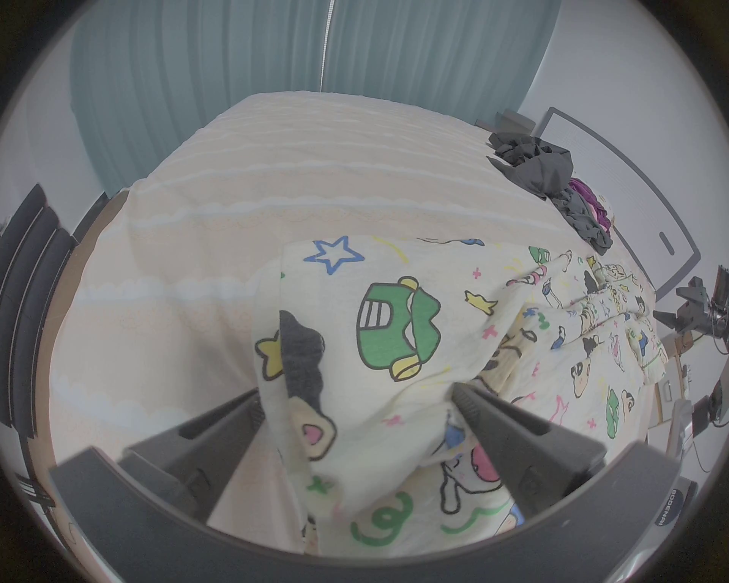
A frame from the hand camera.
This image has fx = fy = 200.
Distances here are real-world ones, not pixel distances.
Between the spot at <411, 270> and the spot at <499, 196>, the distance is 25.7 cm.
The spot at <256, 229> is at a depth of 12.3 cm.
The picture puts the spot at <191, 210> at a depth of 12.6 cm.
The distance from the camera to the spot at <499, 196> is 23.8 cm.
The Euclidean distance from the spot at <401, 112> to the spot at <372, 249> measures 72.9 cm.
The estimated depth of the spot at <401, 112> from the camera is 51.9 cm.
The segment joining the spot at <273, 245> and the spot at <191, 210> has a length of 9.7 cm.
